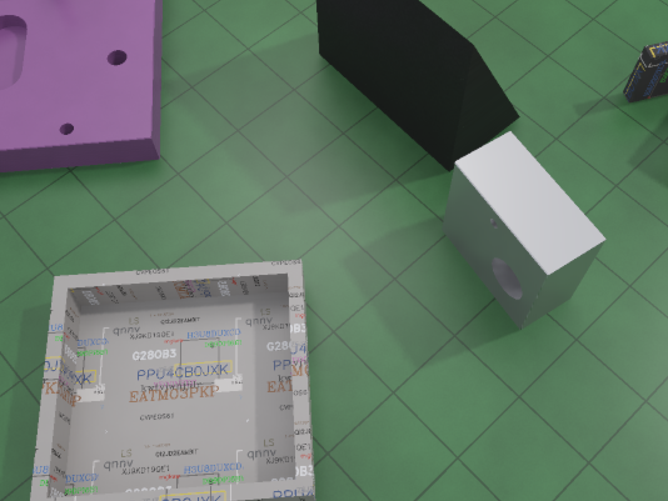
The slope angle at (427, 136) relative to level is 90 degrees.
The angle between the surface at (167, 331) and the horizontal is 0 degrees.
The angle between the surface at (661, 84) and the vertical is 0 degrees.
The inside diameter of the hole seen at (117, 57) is 0.01 m.
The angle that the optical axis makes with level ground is 63 degrees.
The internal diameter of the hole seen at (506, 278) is 0.02 m.
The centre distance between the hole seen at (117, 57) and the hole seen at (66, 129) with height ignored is 0.05 m.
